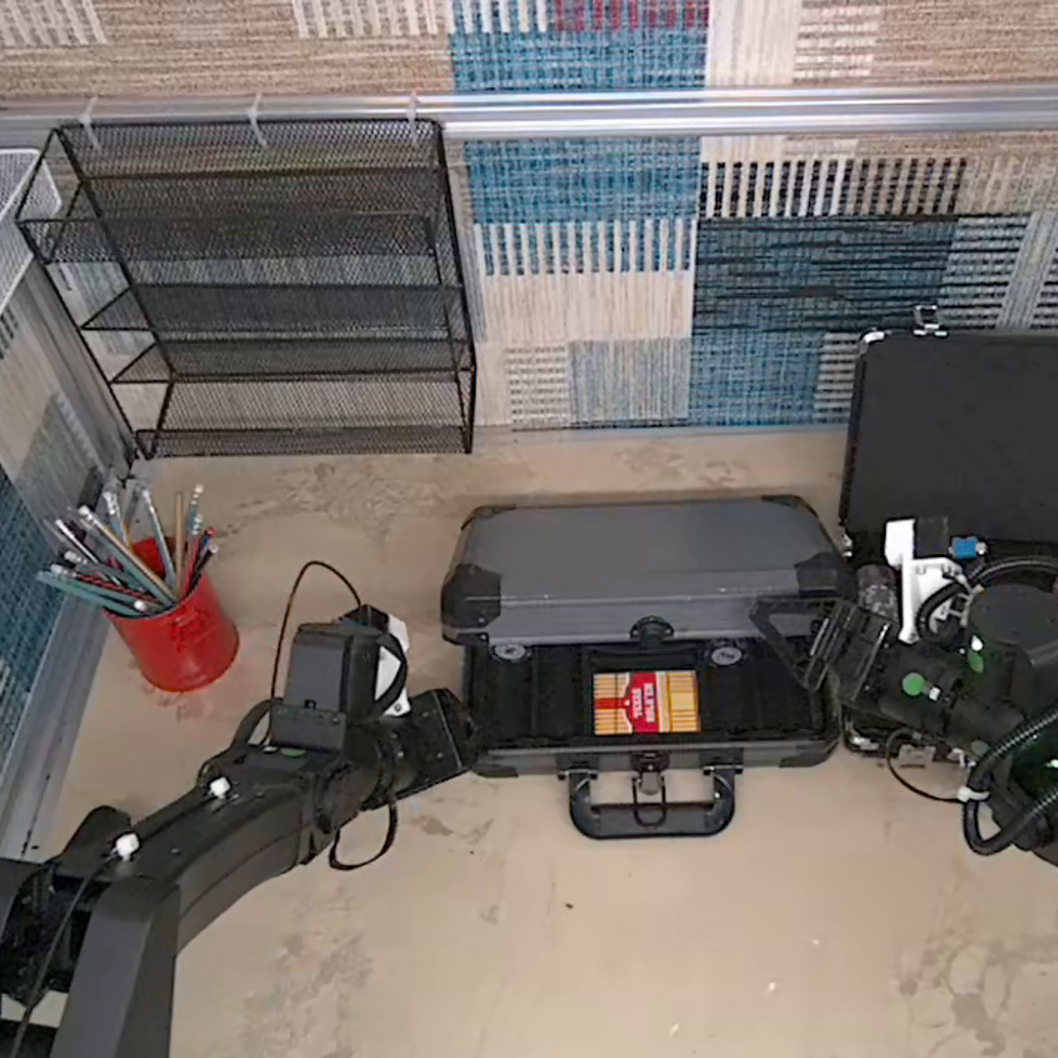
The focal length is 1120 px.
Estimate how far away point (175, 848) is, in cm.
54.0
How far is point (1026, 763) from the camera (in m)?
0.70
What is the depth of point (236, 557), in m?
1.15
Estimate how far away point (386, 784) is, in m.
0.80
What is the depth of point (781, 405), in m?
1.25
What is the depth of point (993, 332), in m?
1.18
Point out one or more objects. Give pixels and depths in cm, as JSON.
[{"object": "red metal pencil bucket", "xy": [190, 643], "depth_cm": 97.9}, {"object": "black mesh shelf rack", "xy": [245, 288], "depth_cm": 112.1}]
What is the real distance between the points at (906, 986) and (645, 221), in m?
0.71
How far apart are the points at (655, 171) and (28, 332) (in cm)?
62.6
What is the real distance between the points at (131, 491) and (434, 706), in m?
0.58
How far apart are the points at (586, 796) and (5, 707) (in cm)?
55.7
